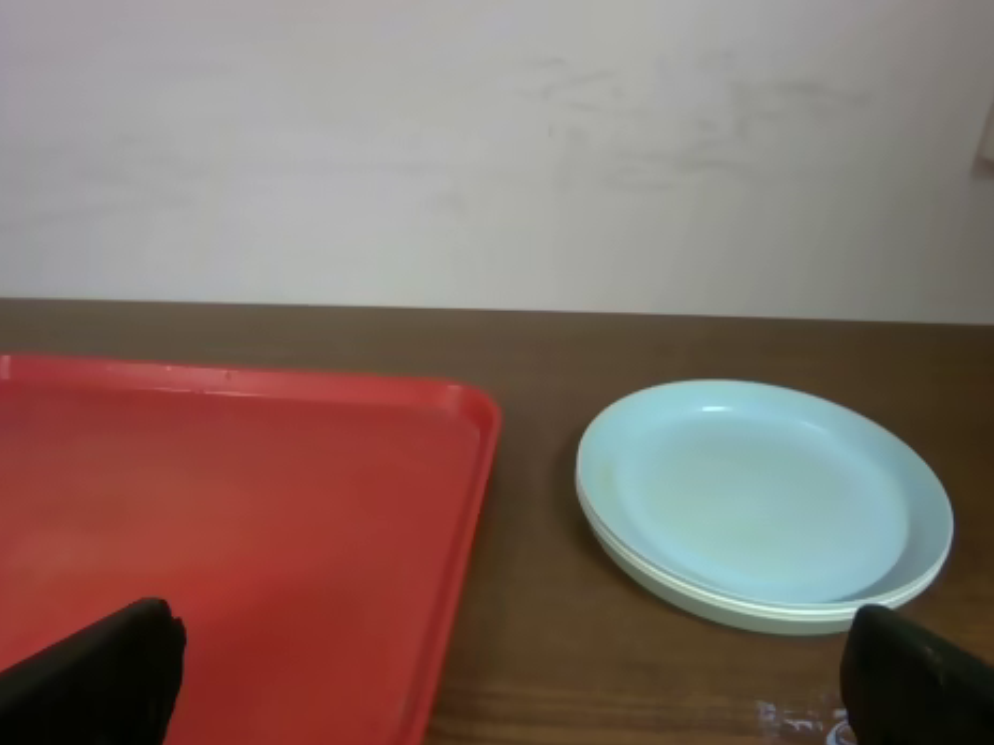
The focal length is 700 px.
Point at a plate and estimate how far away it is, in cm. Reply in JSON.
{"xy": [763, 504], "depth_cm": 37.9}
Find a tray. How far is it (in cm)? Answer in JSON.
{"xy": [58, 489], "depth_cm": 39.9}
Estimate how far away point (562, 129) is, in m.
0.516
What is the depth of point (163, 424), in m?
0.456
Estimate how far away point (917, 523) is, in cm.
35.0
